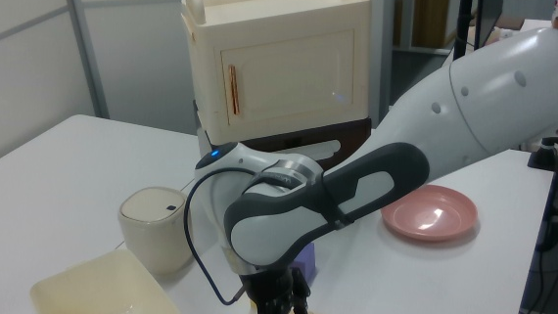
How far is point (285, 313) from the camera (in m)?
0.893
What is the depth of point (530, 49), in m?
0.566
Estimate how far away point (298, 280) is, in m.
0.943
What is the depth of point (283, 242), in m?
0.686
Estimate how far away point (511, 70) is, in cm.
57.0
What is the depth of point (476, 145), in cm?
60.9
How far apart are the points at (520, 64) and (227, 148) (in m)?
0.369
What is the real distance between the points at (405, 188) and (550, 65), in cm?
17.7
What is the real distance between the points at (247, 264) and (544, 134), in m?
0.411
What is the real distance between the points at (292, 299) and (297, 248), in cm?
23.8
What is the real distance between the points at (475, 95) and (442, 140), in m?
0.054
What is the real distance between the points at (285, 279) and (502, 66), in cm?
42.9
